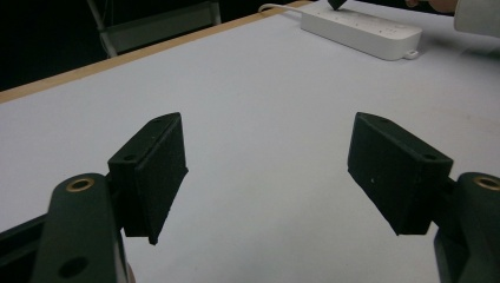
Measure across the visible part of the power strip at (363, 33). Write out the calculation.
Real size ≈ 19.8 cm
Edge pixels: (302, 18), (415, 47)
Size in the image = sqrt((415 - 302)^2 + (47 - 18)^2) = 117 px
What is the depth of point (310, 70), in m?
0.364
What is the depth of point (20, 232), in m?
0.063
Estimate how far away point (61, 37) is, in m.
1.333
